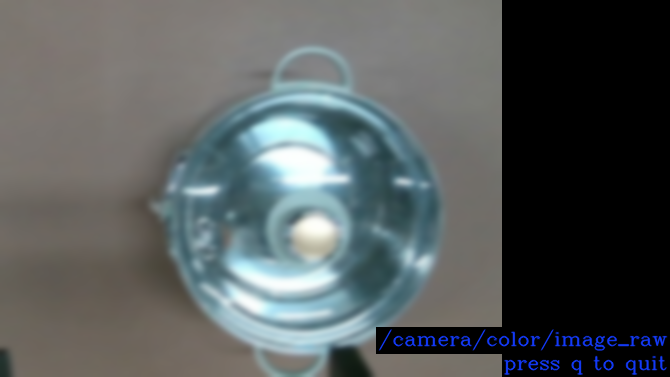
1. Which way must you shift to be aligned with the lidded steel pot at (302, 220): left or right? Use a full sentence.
From the hand's current position, the lidded steel pot at (302, 220) is to the right.
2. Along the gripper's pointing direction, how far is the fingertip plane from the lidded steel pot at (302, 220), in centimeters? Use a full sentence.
Moving straight along its axis, the tool tip reaches the level of the lidded steel pot at (302, 220) after 26.5cm.
